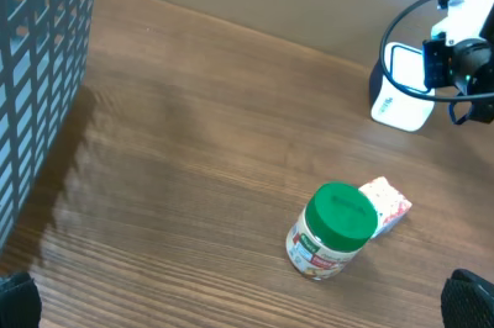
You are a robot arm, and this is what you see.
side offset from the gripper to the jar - Right by 8.0 centimetres.
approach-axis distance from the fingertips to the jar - 22.1 centimetres.
